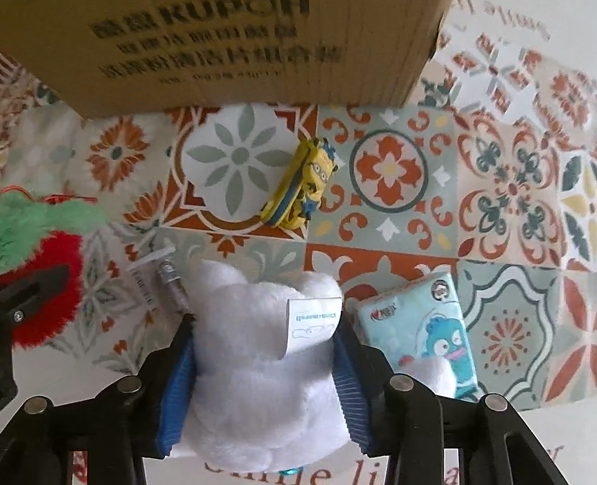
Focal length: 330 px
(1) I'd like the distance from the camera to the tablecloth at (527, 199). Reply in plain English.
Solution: The tablecloth at (527, 199) appears at a camera distance of 19 cm.
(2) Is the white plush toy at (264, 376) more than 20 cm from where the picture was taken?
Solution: nope
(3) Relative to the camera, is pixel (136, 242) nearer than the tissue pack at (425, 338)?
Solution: nope
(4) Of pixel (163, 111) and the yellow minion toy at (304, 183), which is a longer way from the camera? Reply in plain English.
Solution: Comparing the yellow minion toy at (304, 183) and pixel (163, 111), the more distant object is pixel (163, 111).
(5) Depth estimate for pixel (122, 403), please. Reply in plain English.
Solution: From the viewpoint of this photo, pixel (122, 403) is 6 cm away.
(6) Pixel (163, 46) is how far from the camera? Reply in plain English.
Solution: Seen from the camera, pixel (163, 46) lies at a depth of 13 cm.
